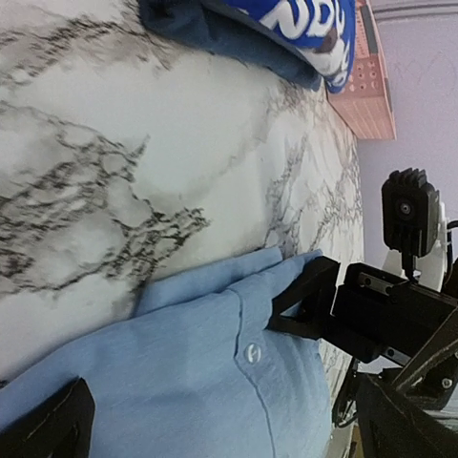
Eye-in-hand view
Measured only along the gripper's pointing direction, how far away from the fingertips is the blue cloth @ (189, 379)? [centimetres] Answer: 3.7 cm.
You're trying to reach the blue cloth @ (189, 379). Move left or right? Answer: Left.
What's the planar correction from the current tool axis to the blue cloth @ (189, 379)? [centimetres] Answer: Left 1.6 cm / down 3.2 cm.
